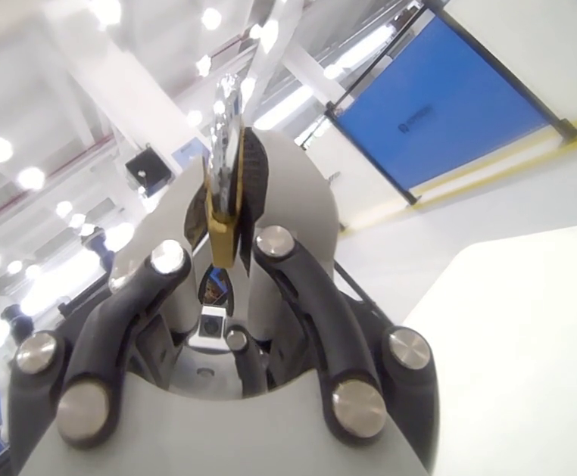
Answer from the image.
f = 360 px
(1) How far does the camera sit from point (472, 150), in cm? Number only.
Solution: 276.1
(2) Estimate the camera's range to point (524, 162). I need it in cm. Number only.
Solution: 240.4
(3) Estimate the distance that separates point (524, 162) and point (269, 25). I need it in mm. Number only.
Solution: 4878
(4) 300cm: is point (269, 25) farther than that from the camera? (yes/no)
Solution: Yes.
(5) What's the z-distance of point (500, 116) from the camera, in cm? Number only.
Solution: 240.9
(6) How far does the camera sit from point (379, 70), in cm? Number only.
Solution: 269.3
